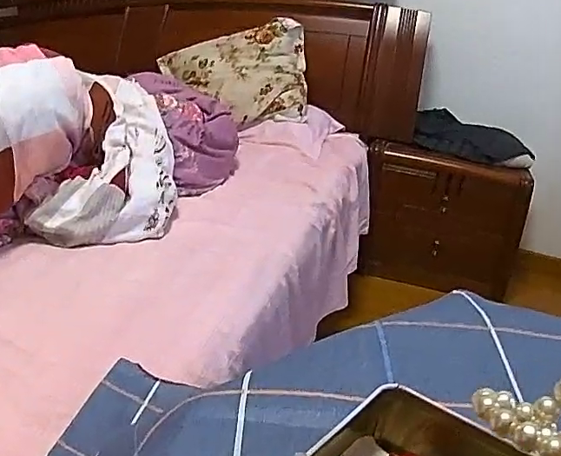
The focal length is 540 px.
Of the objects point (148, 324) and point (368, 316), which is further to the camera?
point (368, 316)

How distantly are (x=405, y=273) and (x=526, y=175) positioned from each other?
20.70 inches

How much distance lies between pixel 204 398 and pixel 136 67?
71.92 inches

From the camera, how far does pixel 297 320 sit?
0.931 meters

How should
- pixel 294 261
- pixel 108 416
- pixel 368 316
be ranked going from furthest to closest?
pixel 368 316 > pixel 294 261 > pixel 108 416

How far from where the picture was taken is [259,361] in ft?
2.415

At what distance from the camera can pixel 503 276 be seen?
1.669m

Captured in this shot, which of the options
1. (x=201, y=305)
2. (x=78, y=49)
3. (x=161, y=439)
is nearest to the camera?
(x=161, y=439)

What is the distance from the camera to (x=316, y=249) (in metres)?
1.068

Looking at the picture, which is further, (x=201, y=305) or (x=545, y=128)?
(x=545, y=128)

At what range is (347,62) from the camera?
1.753 m

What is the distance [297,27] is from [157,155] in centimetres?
92.3

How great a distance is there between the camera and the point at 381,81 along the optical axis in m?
1.728

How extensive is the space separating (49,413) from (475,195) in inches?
57.04

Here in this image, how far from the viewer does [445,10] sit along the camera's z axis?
1818mm

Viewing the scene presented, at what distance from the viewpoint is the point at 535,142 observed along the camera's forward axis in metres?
1.890

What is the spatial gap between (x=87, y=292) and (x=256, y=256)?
0.921ft

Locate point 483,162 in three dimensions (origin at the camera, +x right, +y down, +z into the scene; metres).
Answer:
(0.649, -0.238, 1.661)

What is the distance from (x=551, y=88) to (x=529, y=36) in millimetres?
215

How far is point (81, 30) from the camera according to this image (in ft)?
6.492

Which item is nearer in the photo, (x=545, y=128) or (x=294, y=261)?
(x=294, y=261)

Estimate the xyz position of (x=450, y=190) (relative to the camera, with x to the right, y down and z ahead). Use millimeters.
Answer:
(530, -135, 1643)

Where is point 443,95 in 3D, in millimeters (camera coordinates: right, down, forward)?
(597, -528, 1931)
